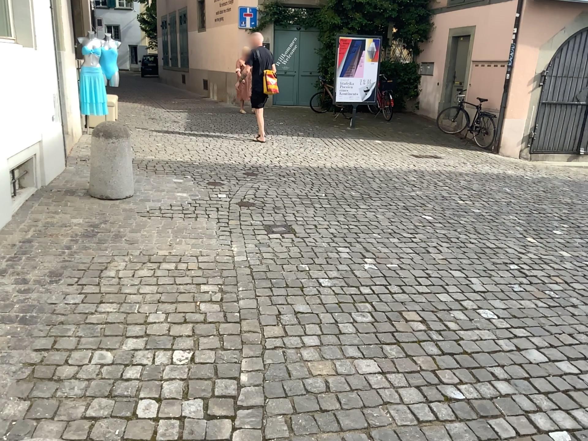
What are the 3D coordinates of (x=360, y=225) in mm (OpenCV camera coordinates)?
(654, 40, 4473)

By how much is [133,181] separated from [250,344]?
286 centimetres

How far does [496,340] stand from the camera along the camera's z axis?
8.84ft

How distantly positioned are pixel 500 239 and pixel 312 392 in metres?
3.06

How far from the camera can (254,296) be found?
2932 millimetres

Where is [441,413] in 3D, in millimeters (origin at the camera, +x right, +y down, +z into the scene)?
(647, 820, 2080)

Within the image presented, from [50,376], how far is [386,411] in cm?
143

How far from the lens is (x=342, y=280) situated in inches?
128

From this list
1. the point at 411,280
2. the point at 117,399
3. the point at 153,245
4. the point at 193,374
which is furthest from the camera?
the point at 153,245

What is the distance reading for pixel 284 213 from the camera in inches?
182

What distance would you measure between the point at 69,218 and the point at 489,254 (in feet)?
11.3

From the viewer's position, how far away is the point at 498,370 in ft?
7.95

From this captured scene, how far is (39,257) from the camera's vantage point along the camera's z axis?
319 centimetres

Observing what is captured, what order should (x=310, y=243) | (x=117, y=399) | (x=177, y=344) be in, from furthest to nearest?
(x=310, y=243), (x=177, y=344), (x=117, y=399)

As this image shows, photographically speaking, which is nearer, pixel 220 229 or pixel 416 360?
pixel 416 360

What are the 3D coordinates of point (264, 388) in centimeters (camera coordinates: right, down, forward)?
(-11, 73, 213)

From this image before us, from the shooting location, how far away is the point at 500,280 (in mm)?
3527

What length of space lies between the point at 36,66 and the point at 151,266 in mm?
2494

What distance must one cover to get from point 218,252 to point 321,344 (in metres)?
1.32

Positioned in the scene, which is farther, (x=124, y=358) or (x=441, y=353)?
(x=441, y=353)

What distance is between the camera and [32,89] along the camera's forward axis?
4.31 meters

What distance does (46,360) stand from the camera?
217 cm

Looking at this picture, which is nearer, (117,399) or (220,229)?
(117,399)
